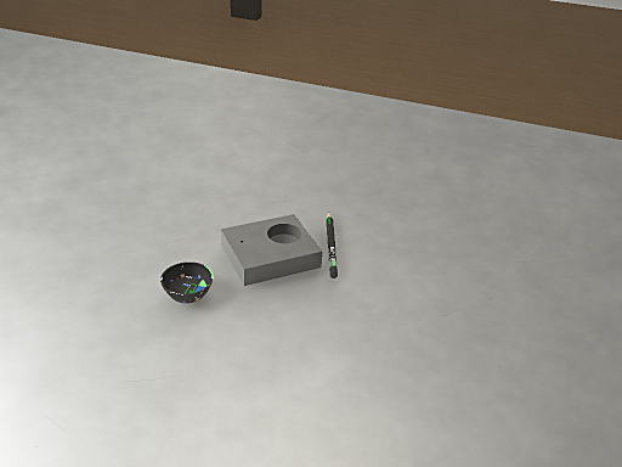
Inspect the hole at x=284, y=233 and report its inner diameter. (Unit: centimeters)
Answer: 4.4
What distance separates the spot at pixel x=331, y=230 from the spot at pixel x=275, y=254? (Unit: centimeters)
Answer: 10.9
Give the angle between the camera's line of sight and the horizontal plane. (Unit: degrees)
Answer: 35
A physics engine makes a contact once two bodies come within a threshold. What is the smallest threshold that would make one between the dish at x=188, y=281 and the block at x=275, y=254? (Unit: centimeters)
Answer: 3.5
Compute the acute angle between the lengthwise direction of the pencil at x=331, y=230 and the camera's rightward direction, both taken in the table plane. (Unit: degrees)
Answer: 89
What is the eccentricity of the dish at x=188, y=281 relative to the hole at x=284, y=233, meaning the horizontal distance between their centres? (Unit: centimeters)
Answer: 14.2
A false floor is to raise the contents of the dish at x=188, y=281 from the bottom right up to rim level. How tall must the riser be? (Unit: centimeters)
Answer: 1.6
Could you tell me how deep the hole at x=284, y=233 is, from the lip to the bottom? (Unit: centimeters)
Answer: 1.7
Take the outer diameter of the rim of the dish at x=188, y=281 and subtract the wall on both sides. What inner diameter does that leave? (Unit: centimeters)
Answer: 5.6
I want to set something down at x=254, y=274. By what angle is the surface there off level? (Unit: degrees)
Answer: 89
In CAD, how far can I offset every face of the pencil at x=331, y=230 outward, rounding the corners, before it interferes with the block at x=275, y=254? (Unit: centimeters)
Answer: 0.9
